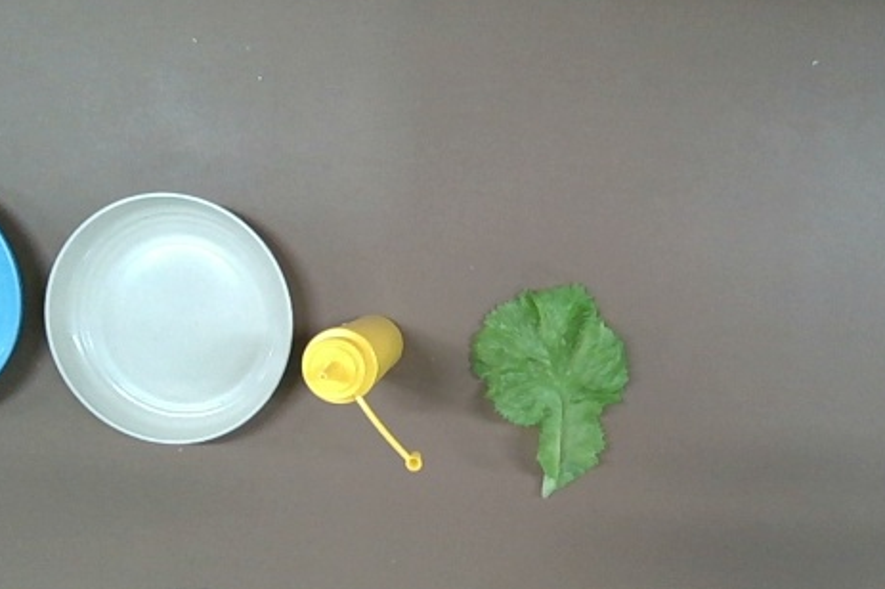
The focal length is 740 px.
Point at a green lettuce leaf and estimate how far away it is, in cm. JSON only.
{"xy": [547, 360], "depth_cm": 58.5}
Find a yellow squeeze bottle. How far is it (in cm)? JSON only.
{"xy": [348, 356], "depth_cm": 45.0}
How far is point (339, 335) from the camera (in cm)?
46.2
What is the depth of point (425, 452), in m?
0.61
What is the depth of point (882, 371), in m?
0.59
